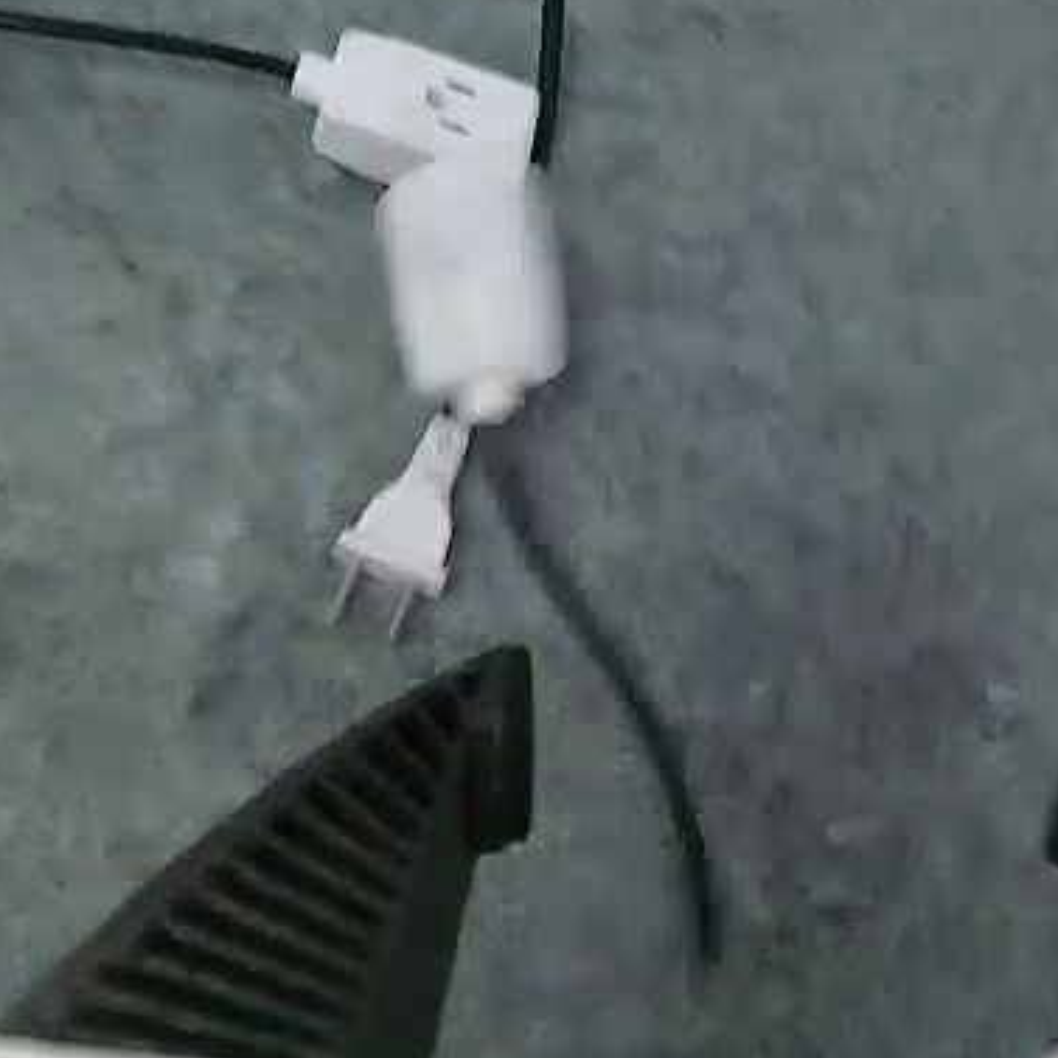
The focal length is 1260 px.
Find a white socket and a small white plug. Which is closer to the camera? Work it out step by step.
White socket: pixel (416, 99), depth ≈ 30.0 cm
Small white plug: pixel (388, 545), depth ≈ 26.7 cm
Compare the depths: 26.7 < 30.0
Closer to the camera: small white plug
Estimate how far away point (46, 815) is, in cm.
23.2
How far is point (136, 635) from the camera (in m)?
0.249
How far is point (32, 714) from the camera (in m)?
0.237
